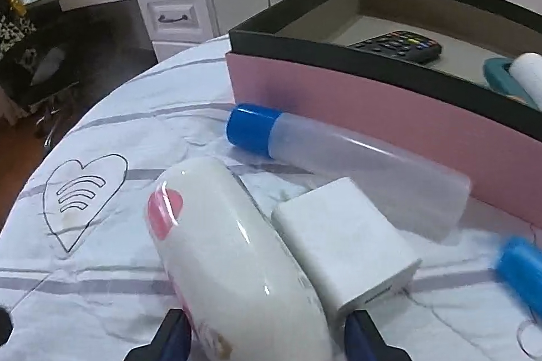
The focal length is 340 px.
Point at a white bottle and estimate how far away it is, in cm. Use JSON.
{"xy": [248, 301], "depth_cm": 9.1}
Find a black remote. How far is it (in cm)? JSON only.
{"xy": [418, 48], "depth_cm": 21.3}
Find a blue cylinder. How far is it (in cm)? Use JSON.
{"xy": [541, 281], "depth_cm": 10.7}
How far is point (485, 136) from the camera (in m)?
0.125
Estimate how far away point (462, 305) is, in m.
0.120
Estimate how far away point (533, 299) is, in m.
0.110
